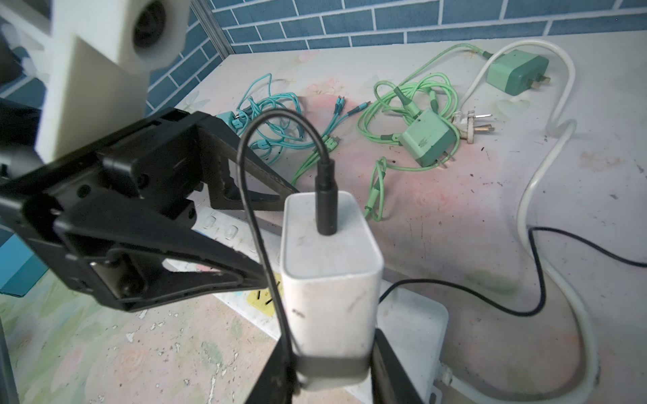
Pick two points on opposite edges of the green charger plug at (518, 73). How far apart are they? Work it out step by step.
True size ≈ 5.1 cm
Opposite edges: (510, 52), (525, 90)
Apparent size = √((525 - 510)² + (90 - 52)²) = 41 px
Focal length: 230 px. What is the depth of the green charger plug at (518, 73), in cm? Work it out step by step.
Depth = focal length · true size / apparent size = 230 · 5.1 / 41 = 28.6 cm
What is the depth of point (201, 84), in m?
0.63
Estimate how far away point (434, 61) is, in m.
0.37
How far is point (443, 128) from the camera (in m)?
0.24
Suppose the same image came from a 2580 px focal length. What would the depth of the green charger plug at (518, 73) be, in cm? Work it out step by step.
Depth = focal length · true size / apparent size = 2580 · 5.1 / 41 = 320.9 cm
